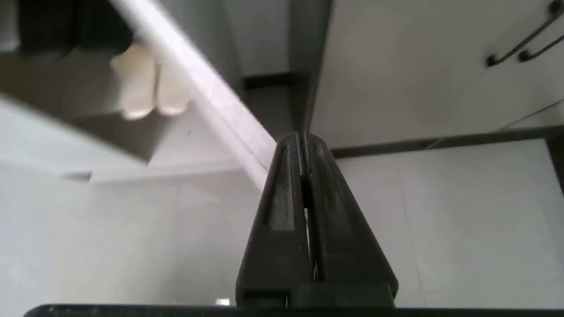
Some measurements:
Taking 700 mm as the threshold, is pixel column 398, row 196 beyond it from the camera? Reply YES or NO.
YES
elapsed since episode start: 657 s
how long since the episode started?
It has been 657 s since the episode started.
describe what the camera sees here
A dark gripper points over a pale tiled floor, with light cabinet doors at upper right and an open shelf holding pale footwear at upper left.
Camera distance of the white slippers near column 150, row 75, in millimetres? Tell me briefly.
655 mm from the camera.
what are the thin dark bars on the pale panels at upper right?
cabinet or door handles
